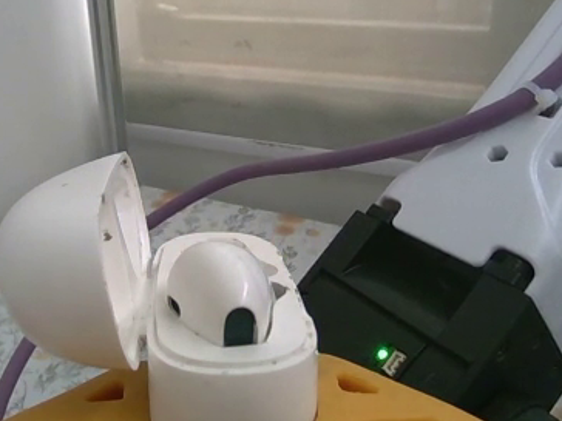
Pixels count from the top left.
Q1. Measure the straight-line distance from pixel 230,165 to the charging case located at 233,415. No need to be exact. Say it as you would aloud.
A1. Ninety-five centimetres

Q2. I need to know which of pixel 236,108 and the charging case located at 233,415 is farther from the camera.
A2. Pixel 236,108

Q3. Is it more than 60 centimetres from the camera to pixel 196,97? Answer yes or no.
A3. Yes

Q4. How far does the camera sit from pixel 167,326? No need to be exact. Say it as you would aloud.
A4. Seven centimetres

Q5. Can you estimate how far pixel 107,170 is from pixel 136,96? No need to be exact. Say it as you would aloud.
A5. Ninety-nine centimetres

Q6. what's the gap in depth from pixel 107,170 to pixel 349,236
No need to be exact. Say it as you would aloud.
A6. Fourteen centimetres

